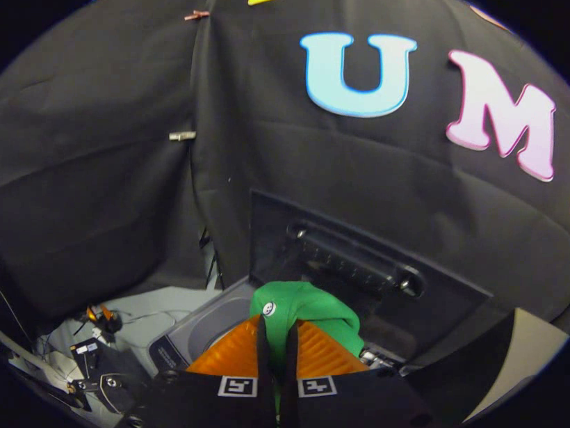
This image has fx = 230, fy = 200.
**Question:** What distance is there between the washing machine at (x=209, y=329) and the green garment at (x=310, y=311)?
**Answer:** Around 31.6 cm.

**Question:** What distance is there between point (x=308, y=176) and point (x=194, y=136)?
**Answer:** Around 52.8 cm.

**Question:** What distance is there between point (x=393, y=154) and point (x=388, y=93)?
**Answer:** Around 18.7 cm.

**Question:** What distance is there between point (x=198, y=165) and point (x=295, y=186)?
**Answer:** Around 45.3 cm.

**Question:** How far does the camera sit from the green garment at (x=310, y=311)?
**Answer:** Roughly 13.6 cm from the viewpoint.

